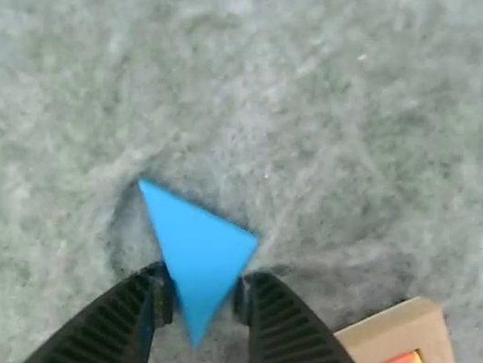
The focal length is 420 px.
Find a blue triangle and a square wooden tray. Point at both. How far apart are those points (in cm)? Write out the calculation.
Blue triangle: at (197, 248), depth ~ 11.0 cm
Square wooden tray: at (384, 330), depth ~ 12.4 cm
Difference in the image plane ~ 6.1 cm
Depth difference = 12.4 - 11.0 = 1.4 cm
Straight-line distance = sqrt(difference in the image plane**2 + depth difference**2) = sqrt(6.1**2 + 1.4**2) = 6.3 cm
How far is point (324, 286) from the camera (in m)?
0.125
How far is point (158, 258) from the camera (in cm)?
11.5
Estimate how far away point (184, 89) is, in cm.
10.4
